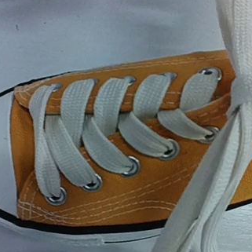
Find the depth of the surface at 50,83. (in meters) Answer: 0.115 m
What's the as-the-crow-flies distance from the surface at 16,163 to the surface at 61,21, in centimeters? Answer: 11.7 cm
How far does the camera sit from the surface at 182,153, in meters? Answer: 0.099 m
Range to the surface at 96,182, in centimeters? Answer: 10.5 cm
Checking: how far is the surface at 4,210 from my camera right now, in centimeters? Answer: 11.0 cm
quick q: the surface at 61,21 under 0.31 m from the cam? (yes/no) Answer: yes
